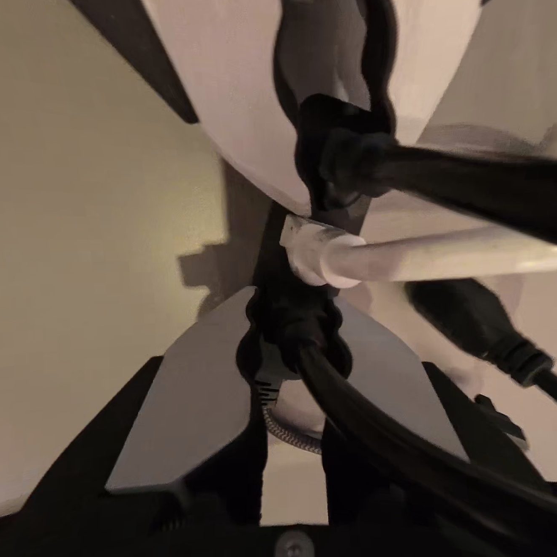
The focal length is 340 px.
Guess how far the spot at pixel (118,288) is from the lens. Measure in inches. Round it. 7
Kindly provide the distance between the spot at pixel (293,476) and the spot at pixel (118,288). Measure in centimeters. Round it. 15
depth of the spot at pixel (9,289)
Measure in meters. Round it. 0.16
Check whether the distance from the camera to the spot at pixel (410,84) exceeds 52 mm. Yep
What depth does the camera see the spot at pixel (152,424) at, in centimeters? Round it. 7
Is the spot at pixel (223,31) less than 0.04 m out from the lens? Nope
